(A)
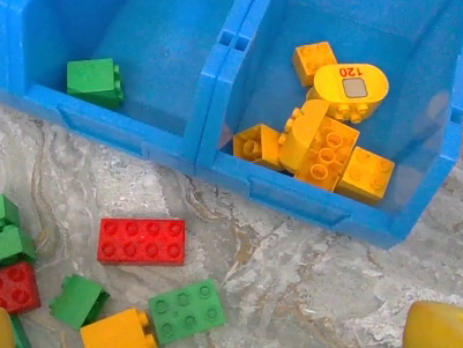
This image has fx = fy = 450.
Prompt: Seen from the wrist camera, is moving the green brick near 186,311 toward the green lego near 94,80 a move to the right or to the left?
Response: left

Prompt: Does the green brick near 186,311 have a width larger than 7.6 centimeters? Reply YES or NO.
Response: NO.

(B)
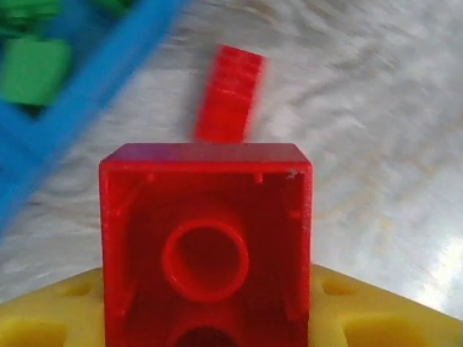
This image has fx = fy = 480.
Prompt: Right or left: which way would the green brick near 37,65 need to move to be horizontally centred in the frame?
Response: right

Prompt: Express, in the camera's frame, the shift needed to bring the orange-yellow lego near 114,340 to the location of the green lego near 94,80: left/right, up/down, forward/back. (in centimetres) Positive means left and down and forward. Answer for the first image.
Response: (+3.3, -18.3, +8.1)

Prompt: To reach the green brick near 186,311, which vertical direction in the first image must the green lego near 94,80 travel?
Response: down

